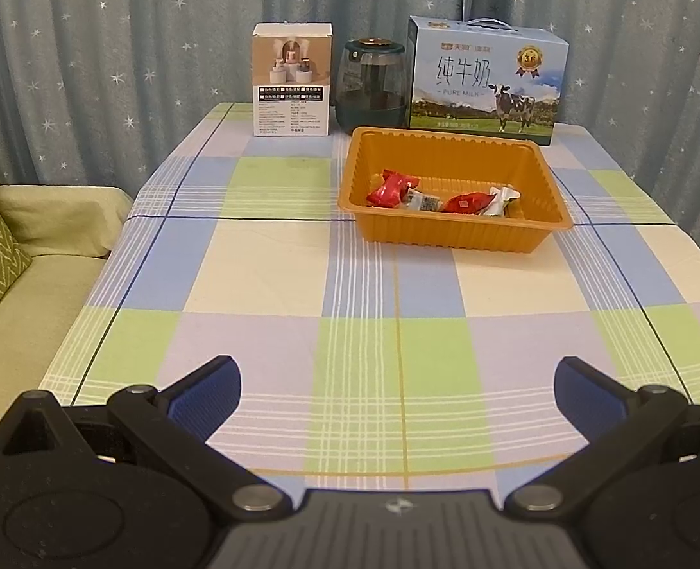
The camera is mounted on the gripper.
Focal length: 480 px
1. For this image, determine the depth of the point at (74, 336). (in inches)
about 17.4in
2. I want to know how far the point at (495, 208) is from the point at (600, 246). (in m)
about 0.158m
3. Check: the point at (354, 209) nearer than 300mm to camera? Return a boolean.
false
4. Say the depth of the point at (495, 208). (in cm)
about 59.8cm
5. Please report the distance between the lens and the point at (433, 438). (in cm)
about 37.8cm
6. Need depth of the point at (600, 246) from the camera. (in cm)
about 58.3cm
